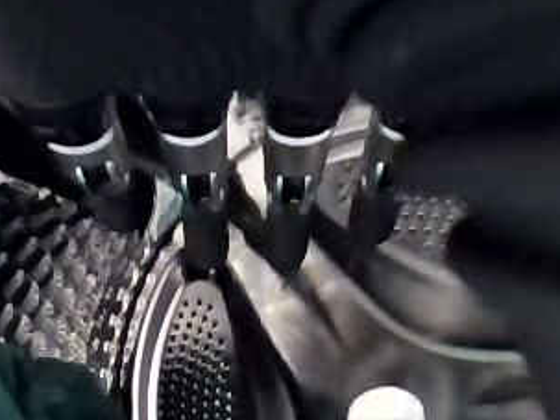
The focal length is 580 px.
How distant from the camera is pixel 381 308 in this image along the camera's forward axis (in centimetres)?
47.7

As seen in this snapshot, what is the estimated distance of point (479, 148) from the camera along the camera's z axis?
69 millimetres

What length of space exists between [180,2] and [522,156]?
43mm

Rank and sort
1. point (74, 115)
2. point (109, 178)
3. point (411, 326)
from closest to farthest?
point (74, 115)
point (109, 178)
point (411, 326)

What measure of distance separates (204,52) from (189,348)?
1.530 ft

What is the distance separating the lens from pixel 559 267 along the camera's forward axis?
0.229 ft

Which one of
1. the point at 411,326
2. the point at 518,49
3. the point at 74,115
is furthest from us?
the point at 411,326

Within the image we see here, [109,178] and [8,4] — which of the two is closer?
[8,4]

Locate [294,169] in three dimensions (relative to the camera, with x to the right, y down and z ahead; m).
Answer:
(0.003, -0.009, 0.144)

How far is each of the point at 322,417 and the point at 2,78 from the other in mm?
442

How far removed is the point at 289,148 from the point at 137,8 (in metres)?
0.068

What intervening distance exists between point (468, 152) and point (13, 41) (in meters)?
0.059

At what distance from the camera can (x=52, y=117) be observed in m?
0.100

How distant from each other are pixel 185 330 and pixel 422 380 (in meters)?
0.213

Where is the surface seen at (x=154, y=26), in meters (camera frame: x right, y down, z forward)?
(-0.016, -0.022, 0.079)

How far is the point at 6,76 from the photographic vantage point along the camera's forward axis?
8.8 centimetres

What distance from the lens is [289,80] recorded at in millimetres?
86

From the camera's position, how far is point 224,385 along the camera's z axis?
50.8 cm

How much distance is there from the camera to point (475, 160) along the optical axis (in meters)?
0.069

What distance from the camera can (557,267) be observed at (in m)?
0.070

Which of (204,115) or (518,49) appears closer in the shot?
(518,49)

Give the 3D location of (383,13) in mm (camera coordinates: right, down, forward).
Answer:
(11, -21, 71)
